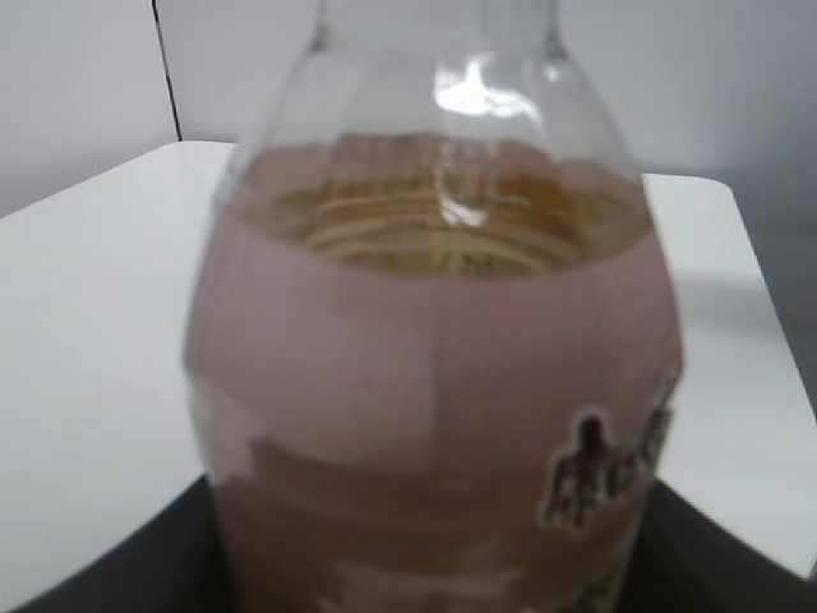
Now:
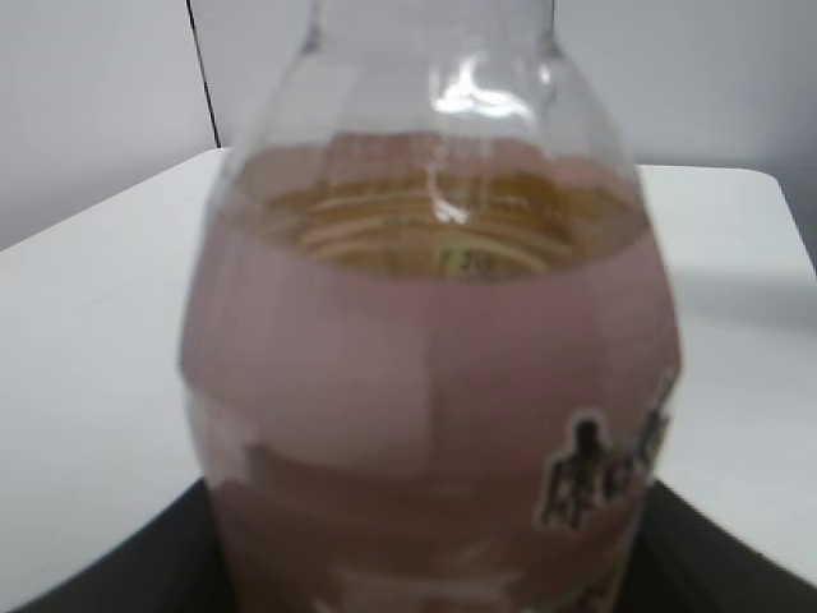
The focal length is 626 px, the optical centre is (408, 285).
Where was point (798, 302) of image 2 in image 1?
[750, 307]
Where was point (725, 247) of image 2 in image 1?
[682, 253]
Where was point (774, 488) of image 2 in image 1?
[727, 486]
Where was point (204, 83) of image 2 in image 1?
[167, 77]
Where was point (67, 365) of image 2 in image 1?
[22, 362]
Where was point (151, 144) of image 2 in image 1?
[111, 136]
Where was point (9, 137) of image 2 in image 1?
out of view
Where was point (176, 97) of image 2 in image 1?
[138, 89]
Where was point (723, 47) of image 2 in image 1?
[683, 60]
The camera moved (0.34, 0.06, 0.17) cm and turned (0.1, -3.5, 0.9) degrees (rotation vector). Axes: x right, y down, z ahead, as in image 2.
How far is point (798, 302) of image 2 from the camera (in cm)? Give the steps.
Match in image 1: (750, 307)
Lens distortion: small
Corrected for the turn = (750, 307) rotated by (-0.1, 3.5, -0.9) degrees = (802, 303)
Parallax in x = 802 - 798 = 4 px, too small to triangulate
Estimated depth ≈ 34.7 cm
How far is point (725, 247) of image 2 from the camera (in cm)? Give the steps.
Match in image 1: (682, 253)
Lens distortion: small
Corrected for the turn = (682, 253) rotated by (-0.1, 3.5, -0.9) degrees = (728, 248)
Parallax in x = 728 - 725 = 3 px, too small to triangulate
Estimated depth ≈ 41.0 cm
